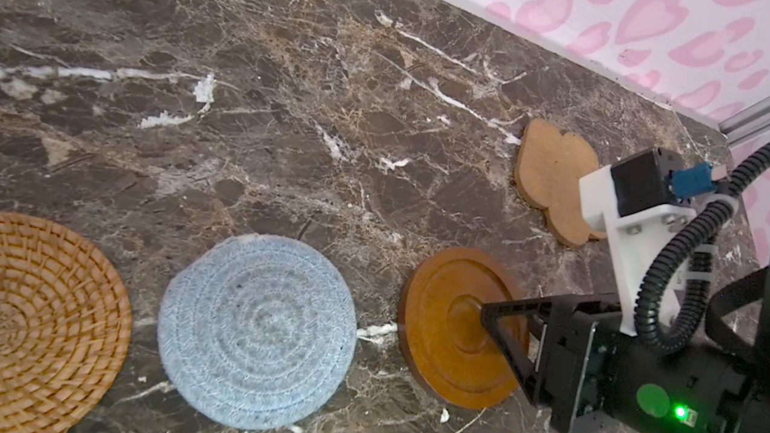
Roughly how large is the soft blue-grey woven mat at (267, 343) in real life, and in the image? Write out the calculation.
Real span: about 10.5 cm
Edge pixels: (202, 254), (316, 411)
Apparent span = sqrt((316 - 202)^2 + (411 - 254)^2) = 194 px
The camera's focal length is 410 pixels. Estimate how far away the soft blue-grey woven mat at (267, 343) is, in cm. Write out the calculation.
Distance = focal length * real span / apparent span = 410 * 10.5 / 194 = 22.2 cm
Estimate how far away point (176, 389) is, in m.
0.208
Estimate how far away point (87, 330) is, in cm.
19.7
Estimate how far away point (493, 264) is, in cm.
31.4
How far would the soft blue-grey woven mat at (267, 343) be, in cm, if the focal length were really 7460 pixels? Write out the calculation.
Distance = focal length * real span / apparent span = 7460 * 10.5 / 194 = 403.8 cm
